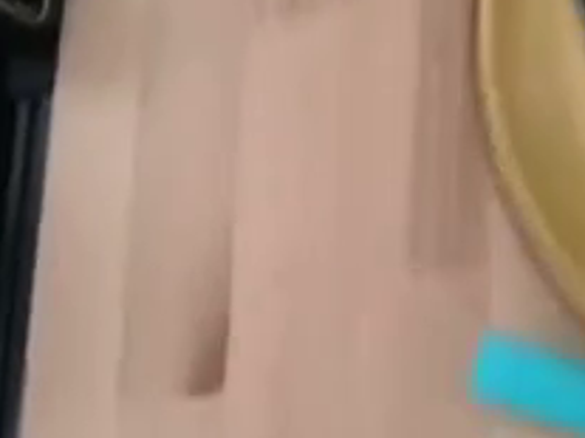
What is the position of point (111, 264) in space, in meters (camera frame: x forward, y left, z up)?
(0.351, 0.062, -0.017)

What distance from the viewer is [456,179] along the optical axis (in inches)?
11.00

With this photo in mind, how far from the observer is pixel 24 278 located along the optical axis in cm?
37.4

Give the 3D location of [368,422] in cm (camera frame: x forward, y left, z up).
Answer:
(27.2, -2.2, -6.0)

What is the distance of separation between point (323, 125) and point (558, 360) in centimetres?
11.8

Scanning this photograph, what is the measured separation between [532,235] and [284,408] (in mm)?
102

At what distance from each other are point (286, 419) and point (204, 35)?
0.478ft

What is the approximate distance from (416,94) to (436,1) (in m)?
0.032

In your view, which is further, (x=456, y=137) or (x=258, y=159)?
(x=258, y=159)

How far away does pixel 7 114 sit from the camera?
0.399 meters

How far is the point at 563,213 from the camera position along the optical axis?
0.235 metres

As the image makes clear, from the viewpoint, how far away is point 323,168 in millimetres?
309

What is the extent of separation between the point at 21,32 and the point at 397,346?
0.206m

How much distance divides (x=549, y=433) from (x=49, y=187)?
221 millimetres

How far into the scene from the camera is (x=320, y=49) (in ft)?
1.061

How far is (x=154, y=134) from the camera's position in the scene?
356mm

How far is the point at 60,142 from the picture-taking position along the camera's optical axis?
38.2 centimetres

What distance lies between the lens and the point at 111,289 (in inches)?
13.66

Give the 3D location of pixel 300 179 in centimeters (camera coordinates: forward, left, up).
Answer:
(31.3, -0.4, 1.3)
